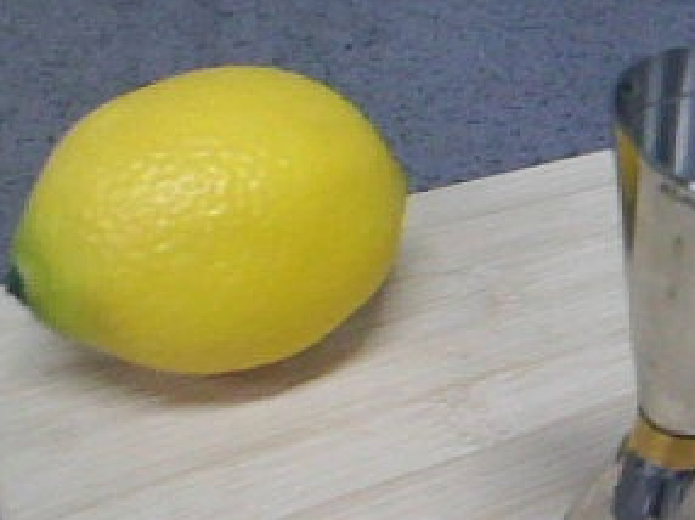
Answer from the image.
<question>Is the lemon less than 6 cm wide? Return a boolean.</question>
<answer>false</answer>
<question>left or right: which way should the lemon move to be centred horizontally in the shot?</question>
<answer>right</answer>
